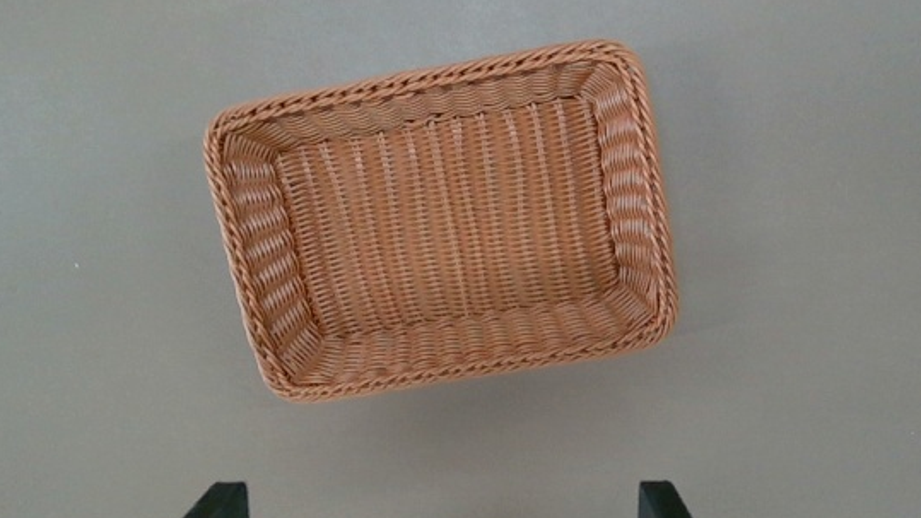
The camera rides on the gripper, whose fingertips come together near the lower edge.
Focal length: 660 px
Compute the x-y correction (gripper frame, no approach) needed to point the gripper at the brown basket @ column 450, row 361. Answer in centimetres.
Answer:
Move the gripper 2.1cm left and 6.6cm down.
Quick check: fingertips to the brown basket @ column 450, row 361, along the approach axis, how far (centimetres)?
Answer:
Around 38.1cm forward.
